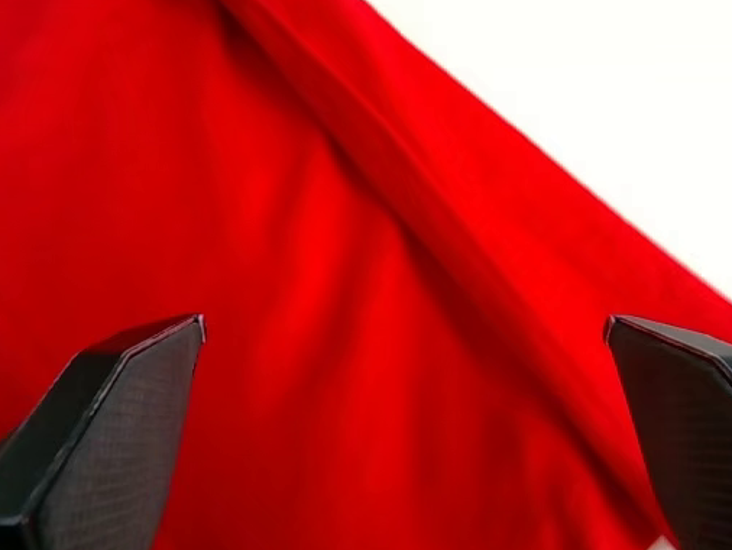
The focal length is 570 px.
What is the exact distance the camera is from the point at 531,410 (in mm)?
158

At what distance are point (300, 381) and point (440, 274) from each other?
0.186 ft

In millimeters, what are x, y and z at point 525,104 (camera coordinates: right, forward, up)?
(63, 221, 67)

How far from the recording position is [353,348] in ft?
0.533

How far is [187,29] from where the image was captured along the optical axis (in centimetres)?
21.4

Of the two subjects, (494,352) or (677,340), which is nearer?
(677,340)

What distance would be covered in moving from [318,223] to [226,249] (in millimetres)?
30

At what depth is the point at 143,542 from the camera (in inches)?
3.00

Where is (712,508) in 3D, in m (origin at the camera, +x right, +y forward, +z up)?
(0.044, 0.071, -0.030)

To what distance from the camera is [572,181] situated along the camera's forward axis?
0.662 feet

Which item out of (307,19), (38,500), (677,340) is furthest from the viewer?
(307,19)

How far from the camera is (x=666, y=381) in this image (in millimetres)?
82

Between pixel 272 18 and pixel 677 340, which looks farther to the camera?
pixel 272 18

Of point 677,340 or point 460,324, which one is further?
point 460,324

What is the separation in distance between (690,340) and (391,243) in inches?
4.35

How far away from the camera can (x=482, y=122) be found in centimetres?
20.8

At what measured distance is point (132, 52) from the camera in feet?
0.682

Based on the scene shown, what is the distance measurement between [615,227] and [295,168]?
0.112 metres

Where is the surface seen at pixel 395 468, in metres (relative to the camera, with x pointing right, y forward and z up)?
(0.008, 0.148, -0.051)

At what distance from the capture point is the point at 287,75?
20.7cm

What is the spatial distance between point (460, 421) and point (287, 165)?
10.2 centimetres

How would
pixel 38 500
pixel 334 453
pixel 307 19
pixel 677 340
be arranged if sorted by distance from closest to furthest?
1. pixel 38 500
2. pixel 677 340
3. pixel 334 453
4. pixel 307 19
